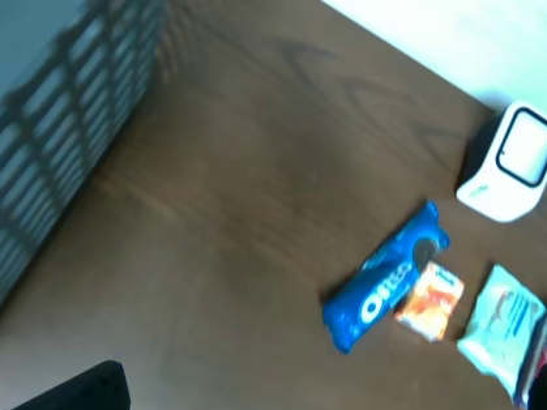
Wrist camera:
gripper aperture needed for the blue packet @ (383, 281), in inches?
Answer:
2.2 in
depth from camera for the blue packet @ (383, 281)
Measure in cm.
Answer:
43.6 cm
